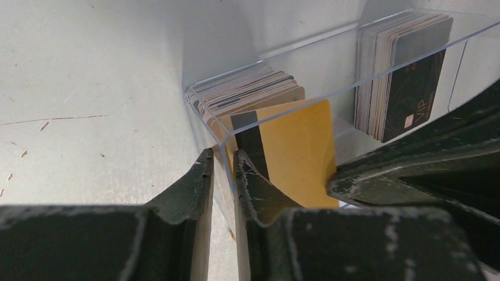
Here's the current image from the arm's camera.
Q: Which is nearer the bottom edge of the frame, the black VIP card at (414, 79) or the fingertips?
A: the fingertips
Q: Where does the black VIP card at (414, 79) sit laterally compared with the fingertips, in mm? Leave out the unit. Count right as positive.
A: 137
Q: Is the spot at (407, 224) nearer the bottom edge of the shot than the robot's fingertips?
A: yes
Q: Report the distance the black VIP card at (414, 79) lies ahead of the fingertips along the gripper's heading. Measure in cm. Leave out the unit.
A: 7.5
